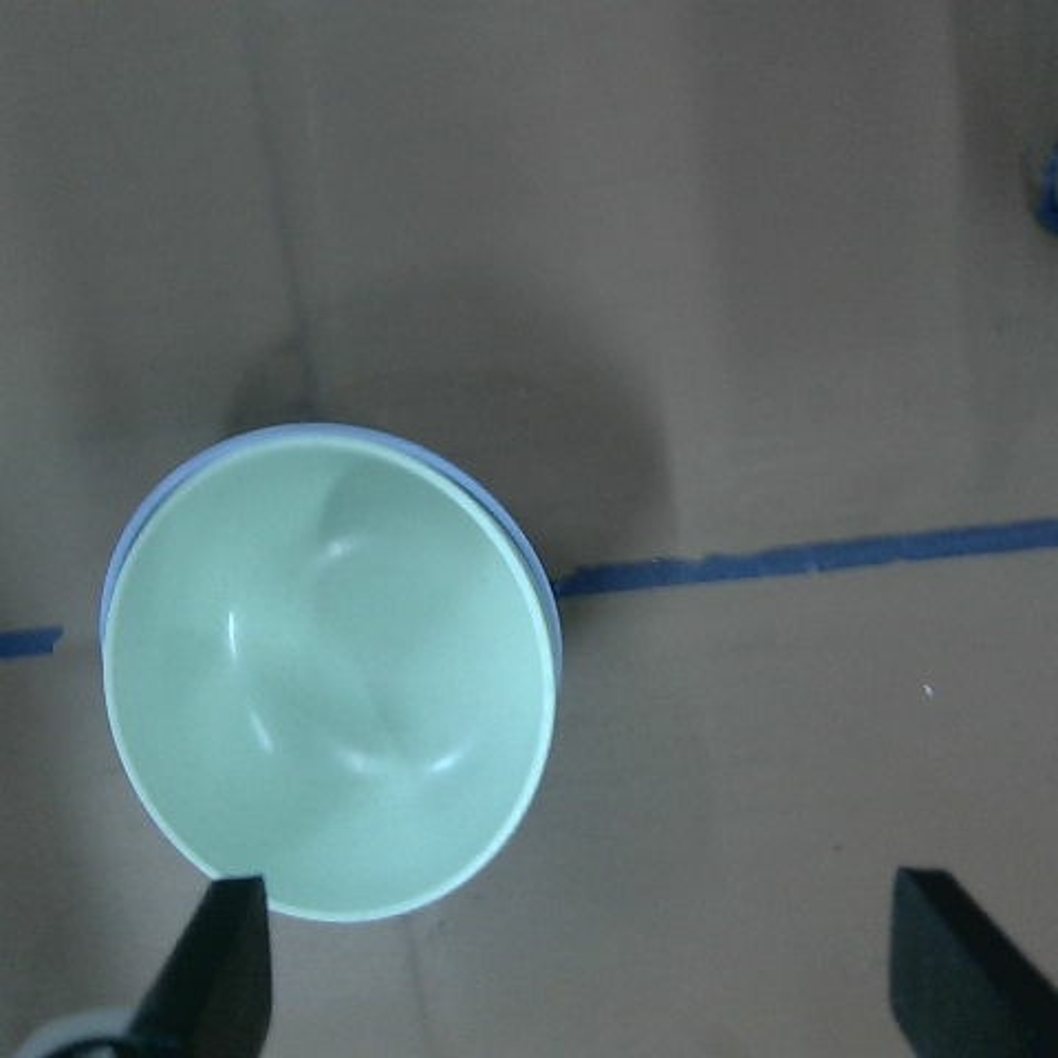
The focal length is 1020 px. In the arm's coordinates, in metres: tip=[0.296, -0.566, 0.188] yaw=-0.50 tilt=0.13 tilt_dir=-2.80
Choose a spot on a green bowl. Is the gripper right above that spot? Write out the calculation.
Green bowl: at (333, 638)
Where the gripper would land: (585, 594)
Gap right in the image: about -0.084 m
Gap up in the image: about -0.012 m
Image right, in the arm's axes = (cos(yaw), sin(yaw)) = (cos(-0.50), sin(-0.50)) = (0.878, -0.479)
Image up, in the arm's axes = (-sin(yaw), cos(yaw)) = (0.479, 0.878)
Move = gap right * image right + gap up * image up = -0.084 * (0.878, -0.479) + (-0.012) * (0.479, 0.878) = (-0.080, 0.030) m
Goal = tip + move = (0.296, -0.566) + (-0.080, 0.030) = (0.216, -0.536) m
Length of the move = sqrt((-0.080)^2 + 0.030^2) = 0.085 m
Lined up (within 0.02 m)? 0.085 >= 0.02, so no
